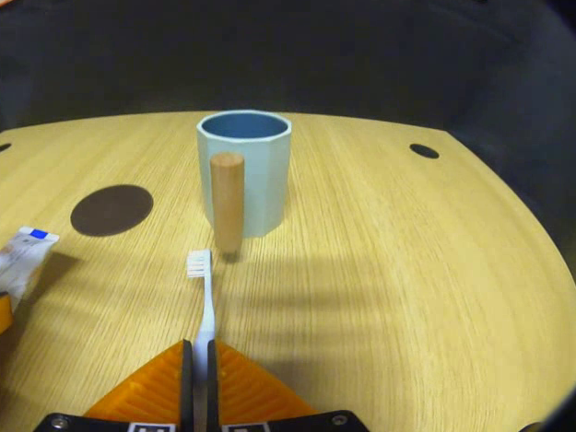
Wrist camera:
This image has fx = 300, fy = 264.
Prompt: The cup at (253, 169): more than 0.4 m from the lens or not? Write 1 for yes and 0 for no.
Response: 0

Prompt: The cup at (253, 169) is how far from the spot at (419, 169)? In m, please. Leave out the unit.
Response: 0.287

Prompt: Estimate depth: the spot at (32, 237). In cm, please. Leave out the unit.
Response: 15.5

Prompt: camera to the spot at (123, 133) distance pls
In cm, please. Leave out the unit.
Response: 41.7

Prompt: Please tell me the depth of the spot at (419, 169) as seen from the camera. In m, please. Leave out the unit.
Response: 0.391

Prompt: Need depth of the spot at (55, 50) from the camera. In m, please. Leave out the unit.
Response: 0.341

